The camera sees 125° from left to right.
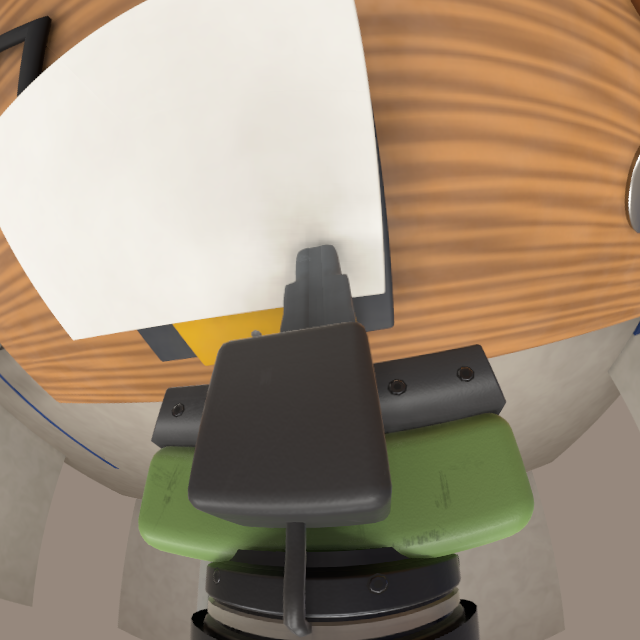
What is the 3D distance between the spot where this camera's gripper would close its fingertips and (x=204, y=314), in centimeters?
9.0

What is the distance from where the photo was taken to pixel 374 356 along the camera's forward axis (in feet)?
1.05

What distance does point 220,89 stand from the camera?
100 mm

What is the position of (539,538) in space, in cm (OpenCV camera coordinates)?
(402.6, 400.8, 321.8)

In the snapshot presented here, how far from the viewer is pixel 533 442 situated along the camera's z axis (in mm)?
2974

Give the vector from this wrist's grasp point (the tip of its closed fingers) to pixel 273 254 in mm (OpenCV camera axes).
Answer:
(-27, -9, 6)

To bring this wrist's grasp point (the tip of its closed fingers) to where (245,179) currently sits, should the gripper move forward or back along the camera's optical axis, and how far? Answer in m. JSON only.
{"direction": "back", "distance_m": 0.024}

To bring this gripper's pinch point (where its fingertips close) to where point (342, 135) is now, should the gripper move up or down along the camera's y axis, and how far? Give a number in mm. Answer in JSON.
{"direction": "up", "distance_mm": 58}

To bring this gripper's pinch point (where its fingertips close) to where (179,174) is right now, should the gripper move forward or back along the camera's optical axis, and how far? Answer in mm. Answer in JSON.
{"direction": "back", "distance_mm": 29}

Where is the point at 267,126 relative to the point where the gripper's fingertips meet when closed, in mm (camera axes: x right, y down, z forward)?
(-25, -62, -42)

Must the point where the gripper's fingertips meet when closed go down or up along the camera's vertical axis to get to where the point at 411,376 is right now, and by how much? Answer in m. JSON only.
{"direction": "down", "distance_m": 0.042}

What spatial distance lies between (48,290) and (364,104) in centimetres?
26.3

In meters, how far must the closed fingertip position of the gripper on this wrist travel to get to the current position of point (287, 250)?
0.02

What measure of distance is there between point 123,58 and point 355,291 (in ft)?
0.63

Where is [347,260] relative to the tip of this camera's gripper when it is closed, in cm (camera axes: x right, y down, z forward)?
(1.5, -0.6, 1.0)

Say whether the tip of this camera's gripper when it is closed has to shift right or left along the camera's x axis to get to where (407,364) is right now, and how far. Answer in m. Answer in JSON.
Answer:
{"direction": "right", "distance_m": 0.022}

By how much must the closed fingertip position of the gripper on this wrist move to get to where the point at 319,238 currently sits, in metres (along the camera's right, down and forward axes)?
(-0.001, -0.017, 0.000)

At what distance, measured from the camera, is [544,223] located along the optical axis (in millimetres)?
205

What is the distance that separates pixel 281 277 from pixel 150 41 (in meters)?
0.15

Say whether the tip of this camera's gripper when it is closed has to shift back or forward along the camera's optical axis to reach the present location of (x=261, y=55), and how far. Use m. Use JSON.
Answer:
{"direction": "back", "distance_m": 0.066}
